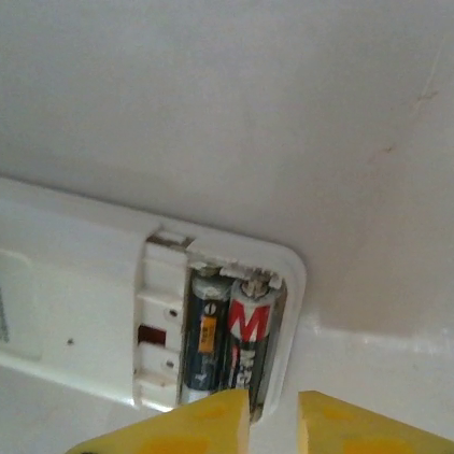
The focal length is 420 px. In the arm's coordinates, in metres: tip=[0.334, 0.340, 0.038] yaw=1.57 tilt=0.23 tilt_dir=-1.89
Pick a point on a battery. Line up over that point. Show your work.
Battery: pixel (209, 300)
Spot straight below the gripper: (285, 373)
Gap right in the picture ≈ -0.016 m
Gap up in the picture ≈ 0.021 m
Picture right, in the arm's axes = (cos(yaw), sin(yaw)) = (cos(1.57), sin(1.57)) = (0.001, 1.000)
Picture up, in the arm's axes = (-sin(yaw), cos(yaw)) = (-1.000, 0.001)
Move = gap right × picture right + gap up × picture up = -0.016 × (0.001, 1.000) + 0.021 × (-1.000, 0.001) = (-0.021, -0.016) m
Target = tip + move = (0.334, 0.340) + (-0.021, -0.016) = (0.313, 0.324) m
Distance to move = √((-0.021)² + (-0.016)²) = 0.026 m
Lined up before the move (within 0.02 m)? 0.026 ≥ 0.02, so no
